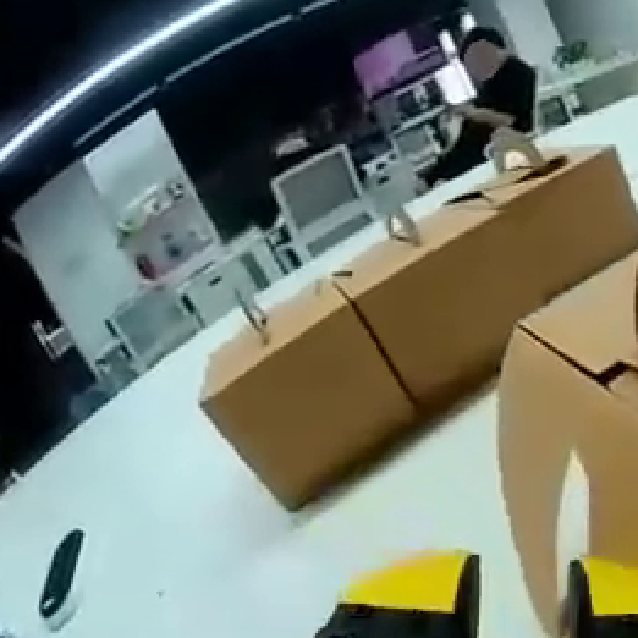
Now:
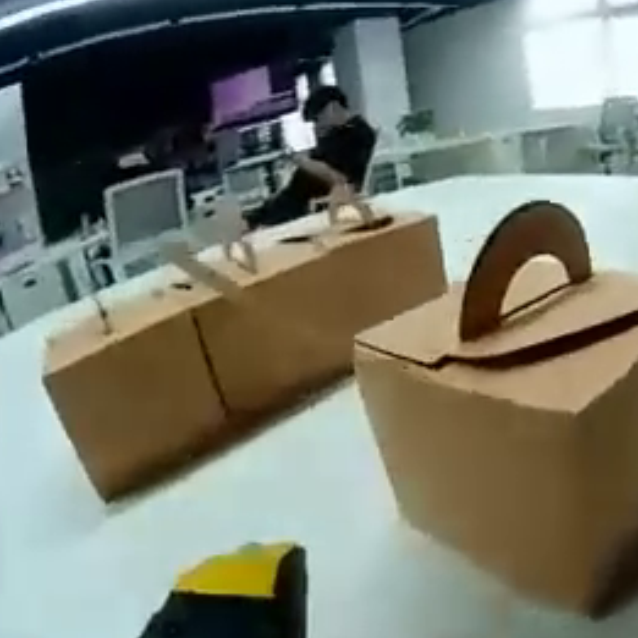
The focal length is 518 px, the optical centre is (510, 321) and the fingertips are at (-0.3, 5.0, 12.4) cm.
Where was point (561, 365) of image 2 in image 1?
out of view
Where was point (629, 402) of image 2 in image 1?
out of view
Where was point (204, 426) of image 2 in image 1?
[390, 415]
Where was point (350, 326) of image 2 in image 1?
[540, 286]
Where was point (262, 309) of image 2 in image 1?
[434, 284]
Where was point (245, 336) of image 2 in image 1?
[419, 316]
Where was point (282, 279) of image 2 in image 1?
[451, 249]
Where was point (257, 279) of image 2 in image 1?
[424, 253]
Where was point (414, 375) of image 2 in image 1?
[582, 387]
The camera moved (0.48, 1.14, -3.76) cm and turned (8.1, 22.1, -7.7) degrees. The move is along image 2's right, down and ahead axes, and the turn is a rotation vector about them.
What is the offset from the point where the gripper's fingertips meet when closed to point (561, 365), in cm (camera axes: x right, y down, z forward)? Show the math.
Same point in image 1: out of view, so can't triangulate
Depth ≈ 14.0 cm
Right of the camera = (x - centre x) * depth / focal length = (561 - 510) * 14.0 / 518 = 1.4 cm
Down from the camera = (y - centre y) * depth / focal length = (365 - 321) * 14.0 / 518 = 1.2 cm
From the fingertips = (right, down, depth) - fingertips = (1.4, 1.2, 14.0) - (-0.3, 5.0, 12.4) = (1.7, -3.8, 1.6) cm
If I closed now, would that point be between the fingertips? no
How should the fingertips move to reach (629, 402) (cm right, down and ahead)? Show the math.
Same point in image 1: out of view, so can't triangulate
Depth ≈ 13.8 cm
Right of the camera = (x - centre x) * depth / focal length = (629 - 510) * 13.8 / 518 = 3.2 cm
Down from the camera = (y - centre y) * depth / focal length = (402 - 321) * 13.8 / 518 = 2.2 cm
From the fingertips = (right, down, depth) - fingertips = (3.2, 2.2, 13.8) - (-0.3, 5.0, 12.4) = (3.5, -2.8, 1.4) cm
If I closed now, would that point be between the fingertips? no
